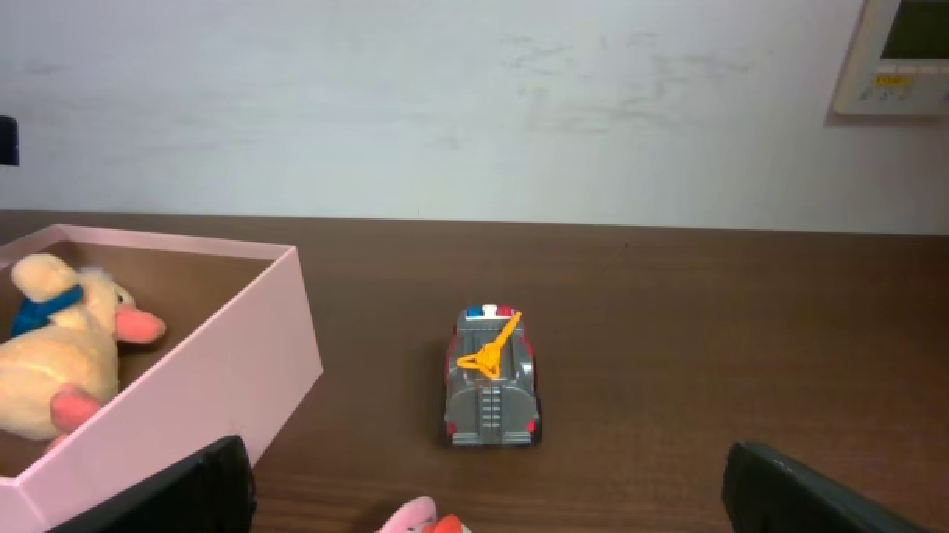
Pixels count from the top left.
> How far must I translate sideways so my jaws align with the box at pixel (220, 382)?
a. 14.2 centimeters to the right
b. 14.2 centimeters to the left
b
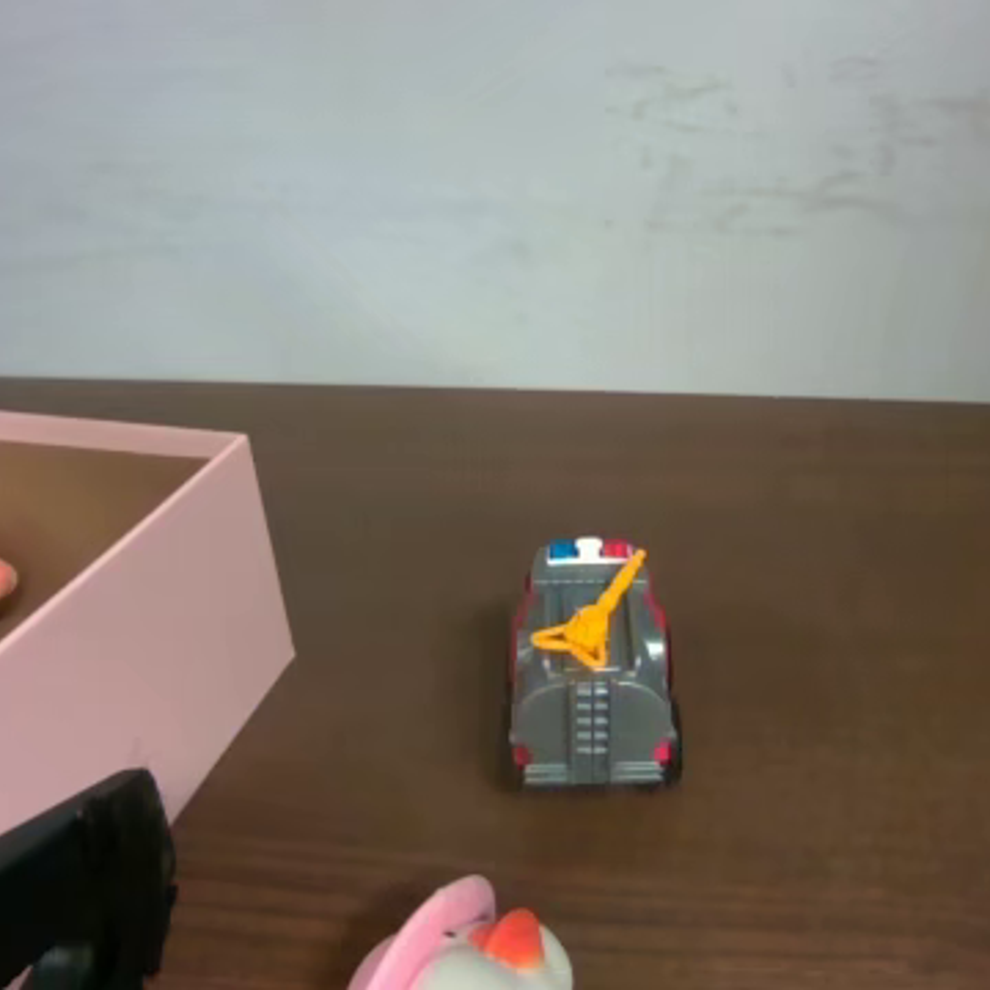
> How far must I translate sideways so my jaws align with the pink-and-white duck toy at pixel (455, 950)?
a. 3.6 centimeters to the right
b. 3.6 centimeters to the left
b
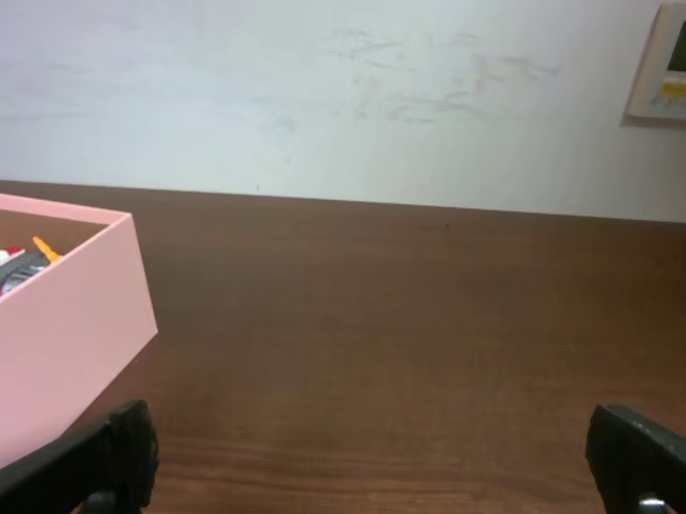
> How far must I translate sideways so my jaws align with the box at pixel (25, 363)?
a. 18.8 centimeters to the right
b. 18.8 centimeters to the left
b
